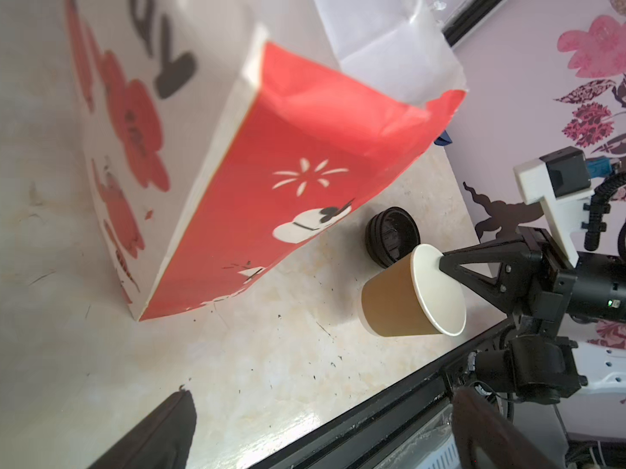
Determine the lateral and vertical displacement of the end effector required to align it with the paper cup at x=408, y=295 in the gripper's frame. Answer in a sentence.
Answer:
To center the paper cup at x=408, y=295 on the tool axis, the gripper moves 9 cm right and 8 cm down.
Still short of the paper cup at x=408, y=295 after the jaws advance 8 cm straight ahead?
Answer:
yes
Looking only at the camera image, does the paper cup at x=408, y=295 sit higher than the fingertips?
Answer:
Yes.
